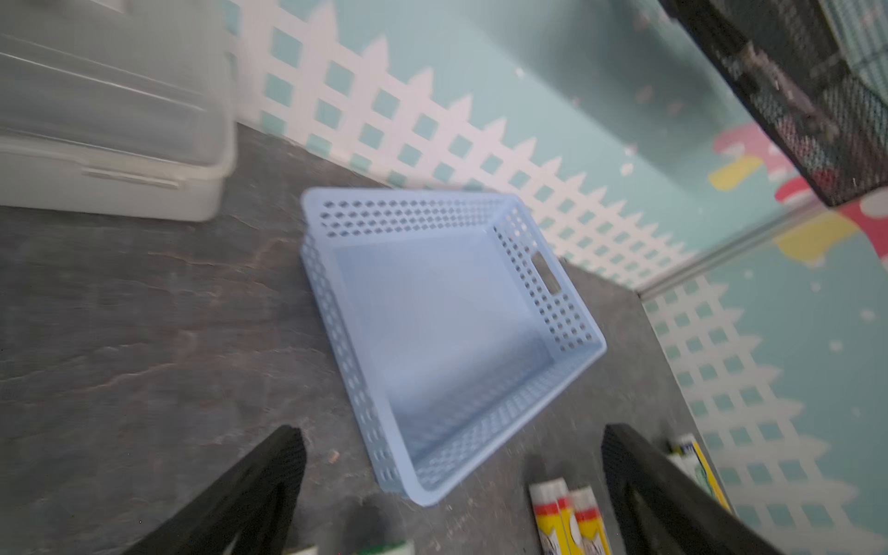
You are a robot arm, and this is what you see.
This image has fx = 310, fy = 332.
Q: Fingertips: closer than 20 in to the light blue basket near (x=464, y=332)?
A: Yep.
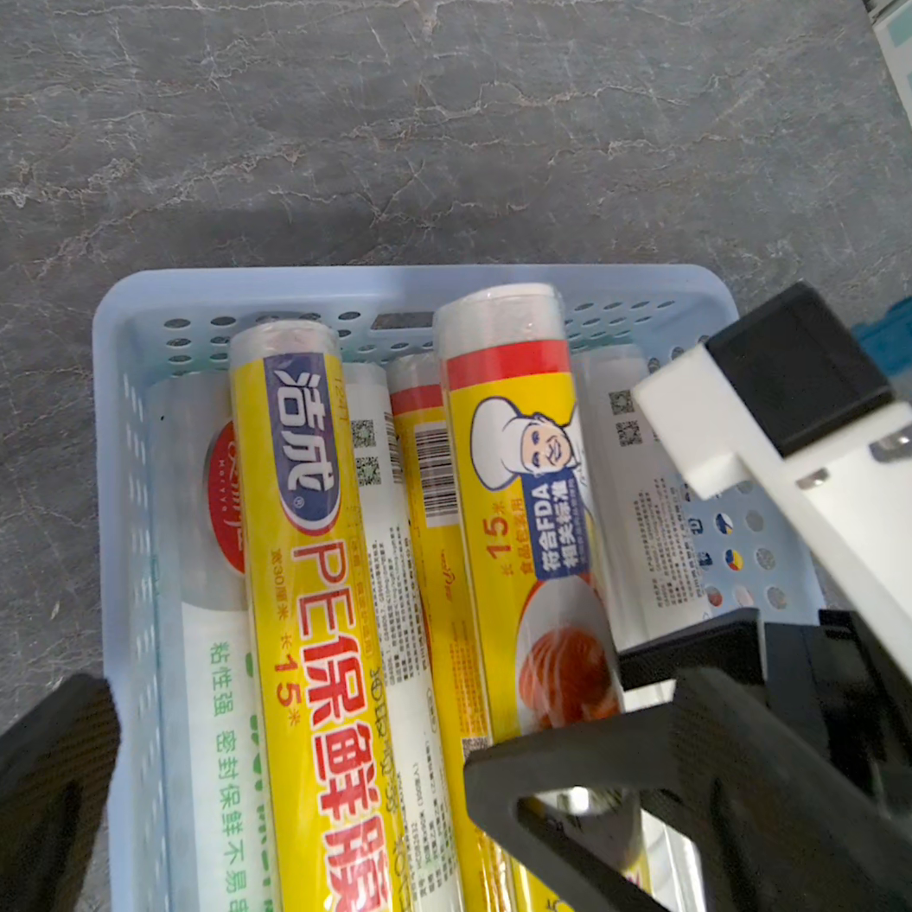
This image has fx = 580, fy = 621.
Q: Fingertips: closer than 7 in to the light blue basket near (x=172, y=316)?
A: Yep.
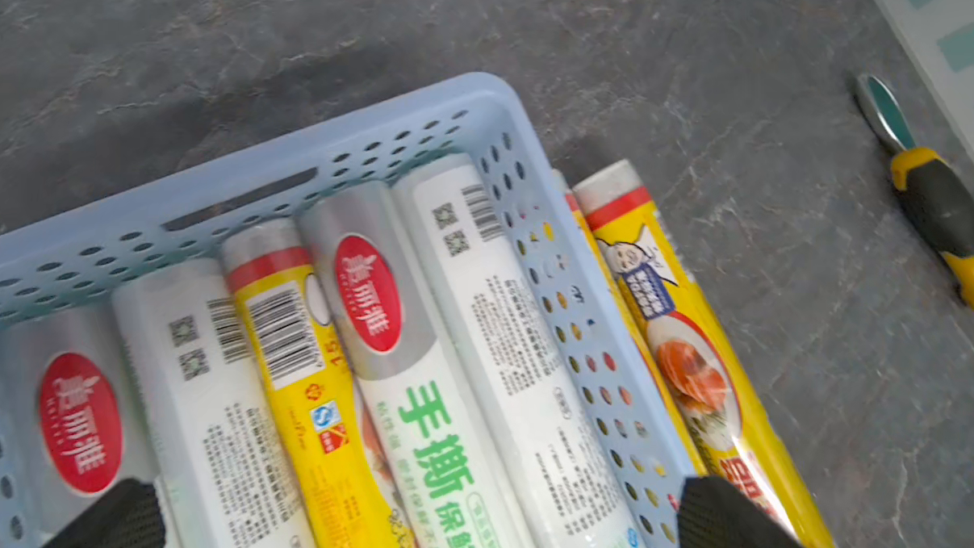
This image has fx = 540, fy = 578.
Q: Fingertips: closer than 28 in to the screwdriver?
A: Yep.
